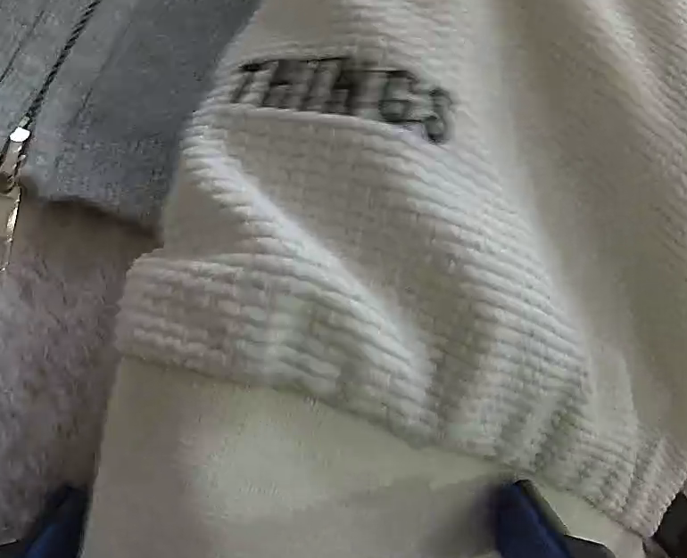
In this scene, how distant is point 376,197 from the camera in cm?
8.0

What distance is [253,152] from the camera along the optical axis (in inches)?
3.33

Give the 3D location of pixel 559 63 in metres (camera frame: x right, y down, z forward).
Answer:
(0.045, -0.045, 0.100)

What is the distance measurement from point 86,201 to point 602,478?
13.3 centimetres

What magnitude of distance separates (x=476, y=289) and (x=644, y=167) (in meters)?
0.057

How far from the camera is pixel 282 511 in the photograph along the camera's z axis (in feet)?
0.260

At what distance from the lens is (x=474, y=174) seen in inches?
3.44

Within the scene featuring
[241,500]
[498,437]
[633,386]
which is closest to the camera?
[241,500]

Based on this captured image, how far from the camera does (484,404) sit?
0.090 meters

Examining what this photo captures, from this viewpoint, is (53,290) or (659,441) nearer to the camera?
(53,290)

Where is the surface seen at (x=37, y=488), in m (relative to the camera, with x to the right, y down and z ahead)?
(-0.062, 0.042, 0.092)

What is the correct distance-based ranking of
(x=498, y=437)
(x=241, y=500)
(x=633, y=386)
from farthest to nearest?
(x=633, y=386)
(x=498, y=437)
(x=241, y=500)

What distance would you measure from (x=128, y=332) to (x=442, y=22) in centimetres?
7.6

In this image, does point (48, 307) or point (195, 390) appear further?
point (48, 307)

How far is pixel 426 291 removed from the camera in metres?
0.083

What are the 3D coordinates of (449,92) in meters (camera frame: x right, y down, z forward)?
(0.018, -0.032, 0.087)

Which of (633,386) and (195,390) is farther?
(633,386)

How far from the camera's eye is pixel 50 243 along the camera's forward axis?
0.321 feet

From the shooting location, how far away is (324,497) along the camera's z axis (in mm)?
82

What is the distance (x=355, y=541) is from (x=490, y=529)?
34 mm

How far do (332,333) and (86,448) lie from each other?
0.062m

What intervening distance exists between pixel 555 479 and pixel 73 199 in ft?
0.395

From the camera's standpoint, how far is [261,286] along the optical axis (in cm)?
7.3
